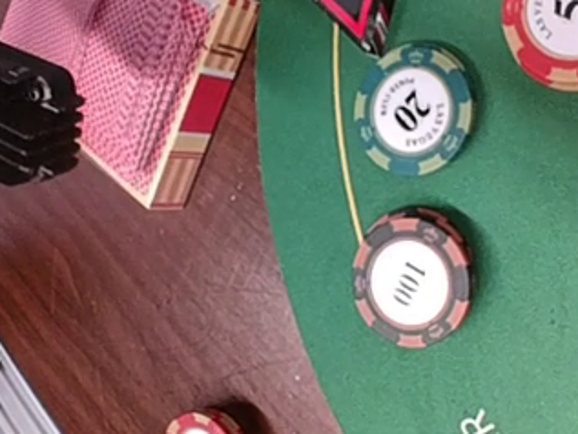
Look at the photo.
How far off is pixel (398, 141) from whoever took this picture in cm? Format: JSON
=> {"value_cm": 18.8}
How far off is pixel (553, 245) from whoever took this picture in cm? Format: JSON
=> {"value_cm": 16.7}
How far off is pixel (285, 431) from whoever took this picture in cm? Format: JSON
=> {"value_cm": 23.2}
